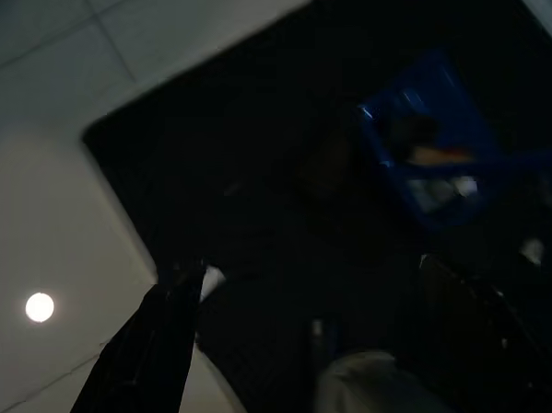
- camera range to the surface at 522,4: 29.0 inches
- the surface at 135,207 depth from viewpoint: 25.8 inches
- range to the surface at 46,275: 25.3 inches
- the surface at 247,274 observed depth: 25.4 inches
- measured depth of the surface at 457,193: 25.2 inches
- point-to-point distance the surface at 457,193–the surface at 46,275: 28.4 inches
- depth at the surface at 151,248: 25.4 inches
